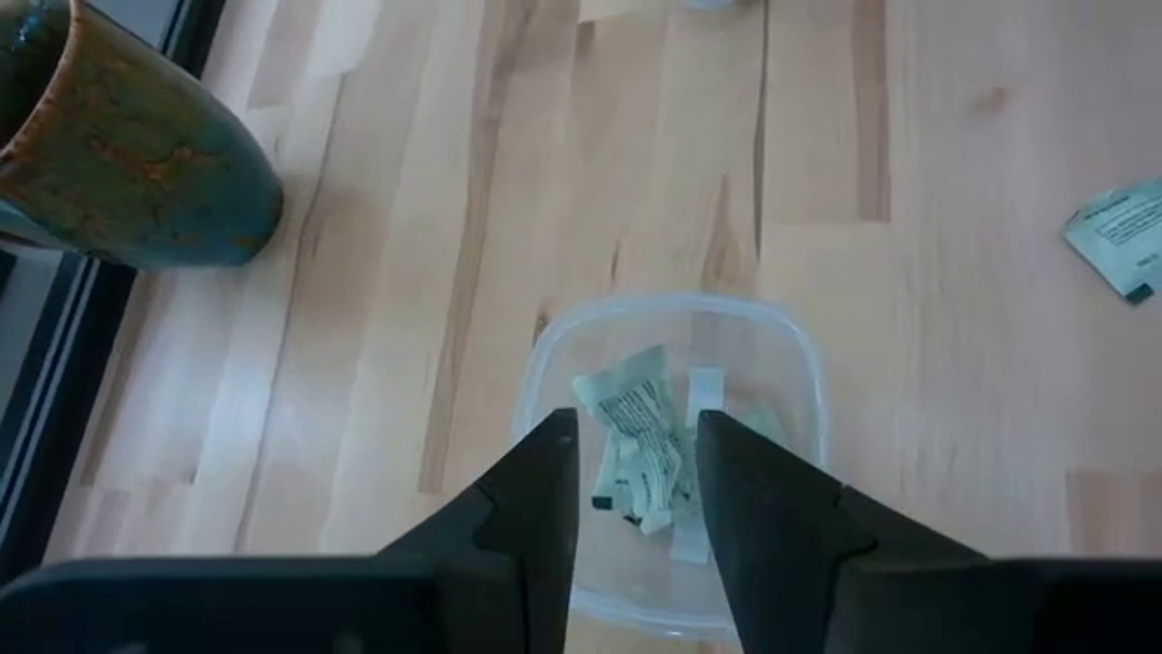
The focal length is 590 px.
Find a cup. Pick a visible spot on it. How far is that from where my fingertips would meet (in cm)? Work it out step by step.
Where the fingertips would meet: pixel (640, 435), depth ≈ 11.0 cm
Cup: pixel (138, 180), depth ≈ 23.5 cm
Forward = object depth − fingertip depth = 23.5 − 11.0 = 12.5 cm
Right of the fingertips ≈ -19.1 cm
Down from the fingertips ≈ -8.1 cm
Distance = √(forward² + right² + down²) = √(12.5² + (-19.1)² + (-8.1)²) = 24.2 cm
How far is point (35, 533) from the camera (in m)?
0.302
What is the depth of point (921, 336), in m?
0.186
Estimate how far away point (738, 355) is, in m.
0.205
